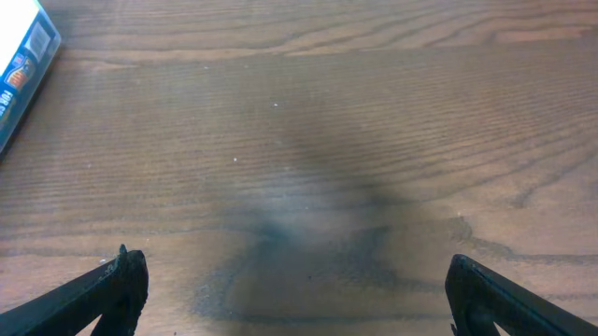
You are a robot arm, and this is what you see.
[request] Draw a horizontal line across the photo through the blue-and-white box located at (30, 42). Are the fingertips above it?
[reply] no
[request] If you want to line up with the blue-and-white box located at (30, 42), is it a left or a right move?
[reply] left
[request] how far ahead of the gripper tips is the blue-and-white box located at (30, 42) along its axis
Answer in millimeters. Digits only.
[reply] 201
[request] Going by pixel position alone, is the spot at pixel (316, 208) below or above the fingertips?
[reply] above
